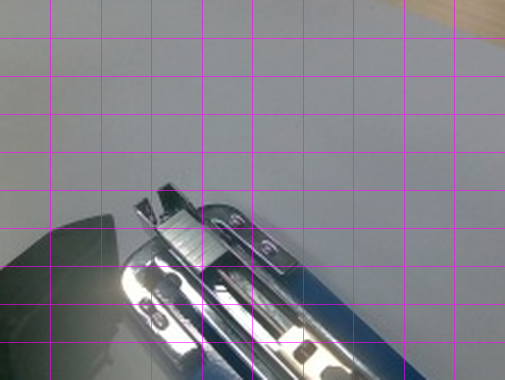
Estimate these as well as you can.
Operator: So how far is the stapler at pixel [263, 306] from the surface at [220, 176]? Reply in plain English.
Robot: About 9.0 centimetres, straight-line.
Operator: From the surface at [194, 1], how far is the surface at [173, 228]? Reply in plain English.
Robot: Looks like 21.8 centimetres.
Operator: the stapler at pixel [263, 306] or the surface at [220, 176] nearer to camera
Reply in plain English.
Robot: The closer one is the stapler at pixel [263, 306].
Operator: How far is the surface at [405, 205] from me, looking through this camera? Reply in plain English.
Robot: 19.6 centimetres.
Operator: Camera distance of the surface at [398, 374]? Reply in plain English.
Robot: 12.9 centimetres from the camera.
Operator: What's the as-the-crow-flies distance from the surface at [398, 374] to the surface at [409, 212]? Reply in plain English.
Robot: It's about 8.0 centimetres.
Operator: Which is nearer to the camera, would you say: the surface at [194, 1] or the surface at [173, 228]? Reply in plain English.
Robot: The closer one is the surface at [173, 228].
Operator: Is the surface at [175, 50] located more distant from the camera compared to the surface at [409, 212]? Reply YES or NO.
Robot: YES
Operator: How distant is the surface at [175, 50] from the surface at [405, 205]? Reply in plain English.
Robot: About 16.9 centimetres apart.
